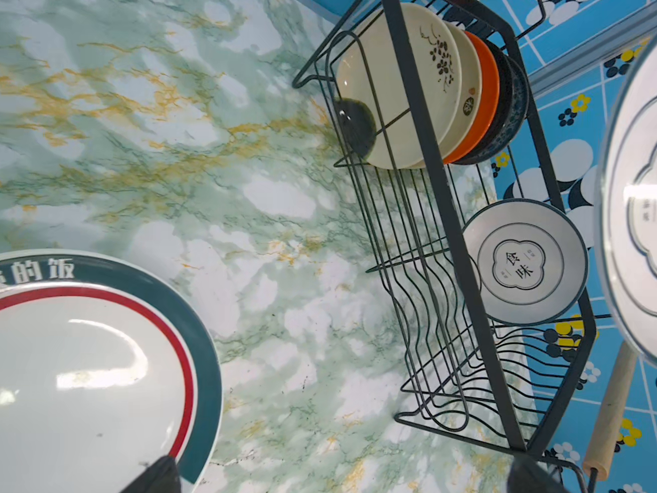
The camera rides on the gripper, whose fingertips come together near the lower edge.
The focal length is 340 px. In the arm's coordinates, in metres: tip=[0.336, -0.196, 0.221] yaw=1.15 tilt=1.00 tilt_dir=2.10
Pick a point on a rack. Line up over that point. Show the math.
Rack: at (493, 381)
Where the gripper would land: (147, 423)
Gap right in the picture ≈ 0.227 m
Gap up in the picture ≈ 0.027 m
Picture right, in the arm's axes = (cos(yaw), sin(yaw)) = (cos(1.15), sin(1.15)) = (0.408, 0.913)
Picture up, in the arm's axes = (-sin(yaw), cos(yaw)) = (-0.913, 0.408)
Move = gap right × picture right + gap up × picture up = 0.227 × (0.408, 0.913) + 0.027 × (-0.913, 0.408) = (0.068, 0.218) m
Goal = tip + move = (0.336, -0.196) + (0.068, 0.218) = (0.404, 0.022) m
Distance to move = √(0.068² + 0.218²) = 0.228 m
Lined up already (within 0.02 m)? 0.228 ≥ 0.02, so no
